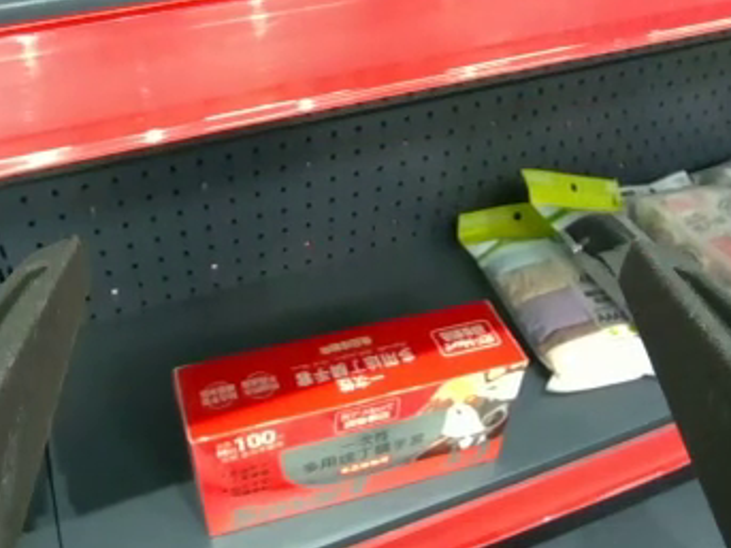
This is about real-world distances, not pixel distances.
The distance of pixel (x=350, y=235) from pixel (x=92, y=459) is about 0.336 m.
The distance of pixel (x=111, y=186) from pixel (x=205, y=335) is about 0.168 m.
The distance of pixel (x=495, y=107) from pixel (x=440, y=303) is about 0.203 m.
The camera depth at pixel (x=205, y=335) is 0.671 m.
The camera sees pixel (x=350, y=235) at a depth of 0.740 m.
